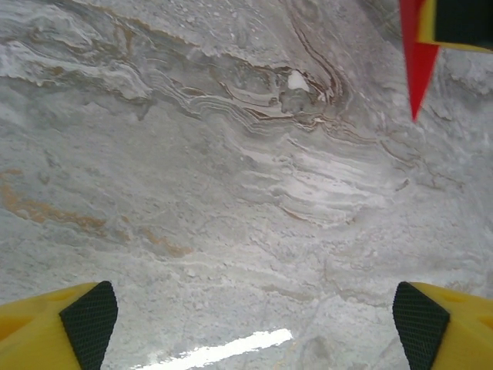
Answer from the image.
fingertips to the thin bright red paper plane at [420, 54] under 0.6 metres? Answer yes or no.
Yes.

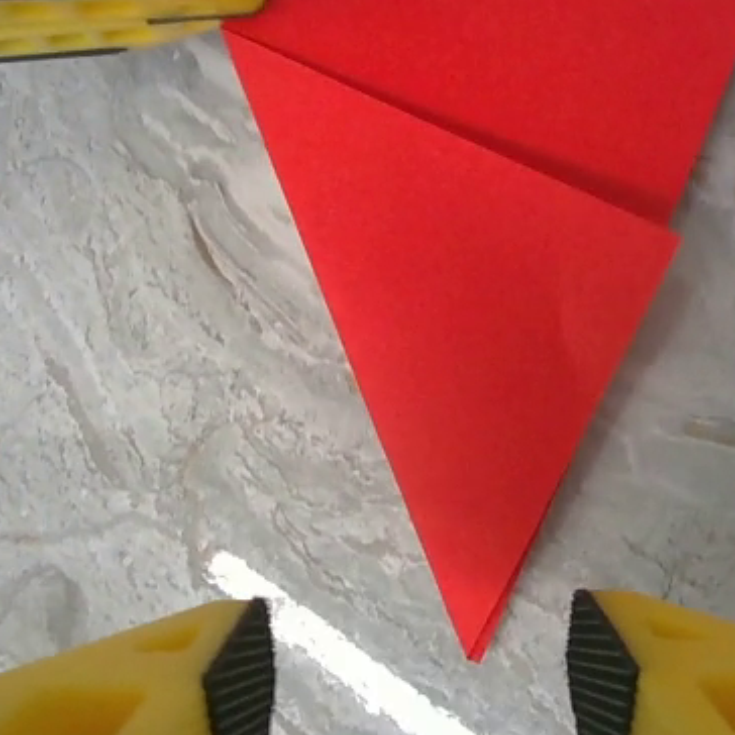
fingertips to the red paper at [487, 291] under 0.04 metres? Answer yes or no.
No.

